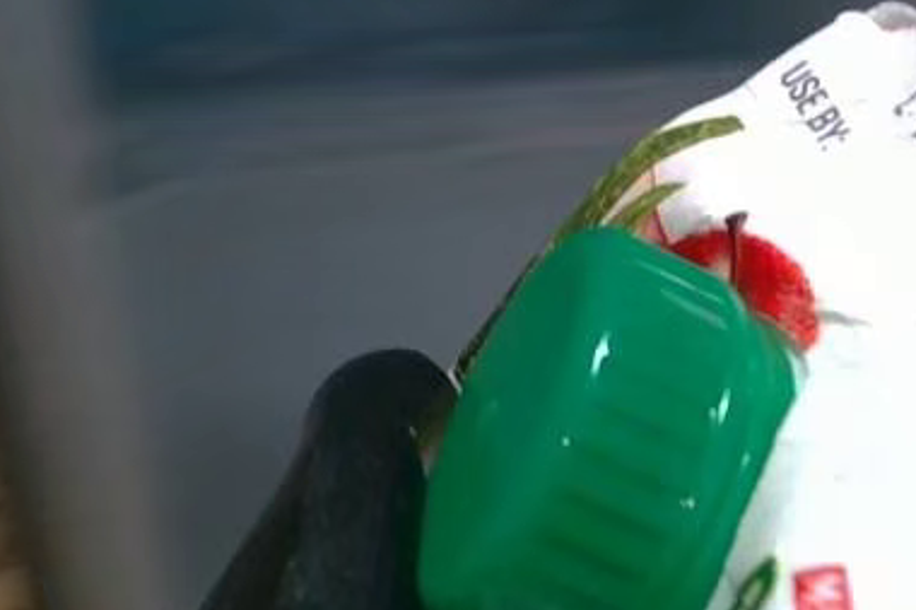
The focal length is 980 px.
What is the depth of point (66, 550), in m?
0.236
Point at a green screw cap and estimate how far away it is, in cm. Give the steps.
Location: (606, 456)
Edge pixels: (458, 398), (739, 525)
Span in the image = √((739 - 458)² + (525 - 398)²) = 308 px
Actual span ≈ 2.0 cm
Depth = focal length · actual span / span in the image = 980 · 2.0 / 308 = 6.4 cm
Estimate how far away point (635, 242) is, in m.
0.065
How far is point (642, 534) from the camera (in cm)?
5.9
